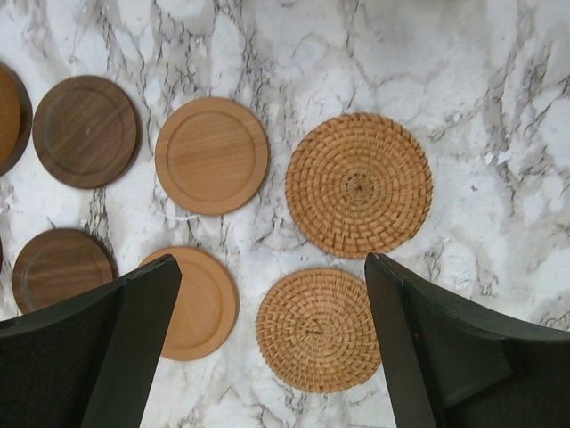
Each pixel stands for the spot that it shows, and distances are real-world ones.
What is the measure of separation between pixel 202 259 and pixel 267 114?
0.399ft

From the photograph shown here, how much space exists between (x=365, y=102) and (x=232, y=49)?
0.364ft

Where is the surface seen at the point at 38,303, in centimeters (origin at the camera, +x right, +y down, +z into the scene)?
(-20.5, 6.9, 28.3)

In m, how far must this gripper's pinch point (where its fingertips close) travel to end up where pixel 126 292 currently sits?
0.06

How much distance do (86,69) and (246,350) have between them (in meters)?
0.26

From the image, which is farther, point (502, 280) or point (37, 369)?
point (502, 280)

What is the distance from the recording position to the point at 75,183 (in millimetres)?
276

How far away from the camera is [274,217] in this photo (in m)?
0.27

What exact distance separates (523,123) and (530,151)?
0.02 meters

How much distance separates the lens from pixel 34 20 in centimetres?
28.3

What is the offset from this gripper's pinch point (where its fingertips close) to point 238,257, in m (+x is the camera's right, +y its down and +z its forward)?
(-0.032, 0.012, 0.124)

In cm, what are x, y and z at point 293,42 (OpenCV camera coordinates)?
(0.4, -13.4, 26.4)

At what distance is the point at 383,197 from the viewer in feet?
0.84

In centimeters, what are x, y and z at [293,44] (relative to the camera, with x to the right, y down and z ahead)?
(0.4, -13.3, 26.4)

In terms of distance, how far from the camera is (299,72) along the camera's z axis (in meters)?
0.27

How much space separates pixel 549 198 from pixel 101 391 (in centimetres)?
29.5

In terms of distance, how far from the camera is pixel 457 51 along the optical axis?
254mm

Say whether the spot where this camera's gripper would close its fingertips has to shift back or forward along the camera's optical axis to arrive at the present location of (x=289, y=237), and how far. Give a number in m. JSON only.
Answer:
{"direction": "forward", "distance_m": 0.120}

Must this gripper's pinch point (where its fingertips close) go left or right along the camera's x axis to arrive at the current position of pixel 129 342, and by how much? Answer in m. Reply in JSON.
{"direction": "left", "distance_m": 0.040}

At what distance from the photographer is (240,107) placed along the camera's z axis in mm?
263

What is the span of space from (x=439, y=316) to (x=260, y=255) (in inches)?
7.84

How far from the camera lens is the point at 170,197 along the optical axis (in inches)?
10.64

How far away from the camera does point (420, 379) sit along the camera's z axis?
0.09 metres

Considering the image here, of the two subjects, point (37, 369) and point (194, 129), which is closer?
point (37, 369)
